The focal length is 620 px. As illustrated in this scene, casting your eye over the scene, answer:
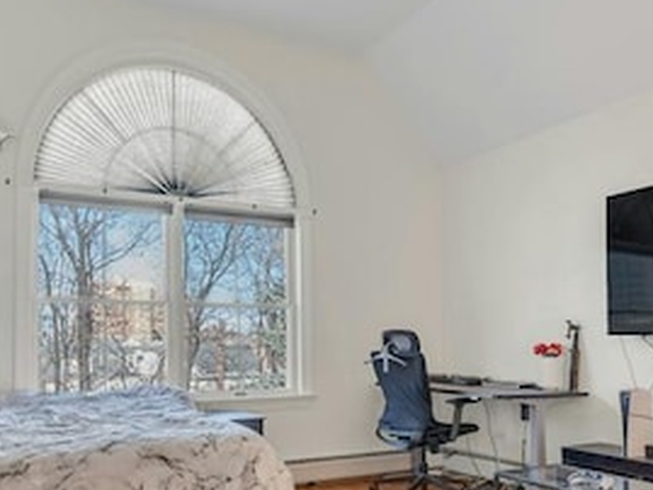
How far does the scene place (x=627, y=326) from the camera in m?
3.90

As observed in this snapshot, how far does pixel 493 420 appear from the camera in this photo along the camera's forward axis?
473 centimetres

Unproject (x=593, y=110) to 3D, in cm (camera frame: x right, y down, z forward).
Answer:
(165, -81, 439)

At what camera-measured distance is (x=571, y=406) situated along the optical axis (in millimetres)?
4257

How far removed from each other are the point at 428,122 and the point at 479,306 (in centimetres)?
152

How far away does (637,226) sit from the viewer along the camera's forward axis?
3.93m

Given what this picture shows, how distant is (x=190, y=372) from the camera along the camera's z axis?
4175 millimetres

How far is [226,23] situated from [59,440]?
3313 millimetres

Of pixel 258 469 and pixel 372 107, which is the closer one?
pixel 258 469

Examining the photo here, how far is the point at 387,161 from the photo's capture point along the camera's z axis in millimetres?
5237

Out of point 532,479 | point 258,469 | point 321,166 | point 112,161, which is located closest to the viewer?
point 258,469

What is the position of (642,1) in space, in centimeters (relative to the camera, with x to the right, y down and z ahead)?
(162, -124, 375)

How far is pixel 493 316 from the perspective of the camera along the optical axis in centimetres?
487

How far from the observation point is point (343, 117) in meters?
5.07

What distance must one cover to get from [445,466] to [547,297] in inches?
60.0

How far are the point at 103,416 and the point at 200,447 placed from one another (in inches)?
31.7

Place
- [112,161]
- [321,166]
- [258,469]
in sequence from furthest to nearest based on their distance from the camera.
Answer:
[321,166] > [112,161] > [258,469]

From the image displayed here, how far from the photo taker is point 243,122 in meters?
4.68

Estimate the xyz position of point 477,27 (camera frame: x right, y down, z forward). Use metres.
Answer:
(0.93, -1.37, 4.47)

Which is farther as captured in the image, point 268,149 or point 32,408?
point 268,149

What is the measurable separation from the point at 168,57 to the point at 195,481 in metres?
3.08

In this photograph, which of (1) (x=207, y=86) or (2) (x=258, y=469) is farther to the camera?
(1) (x=207, y=86)

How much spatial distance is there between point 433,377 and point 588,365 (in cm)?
122
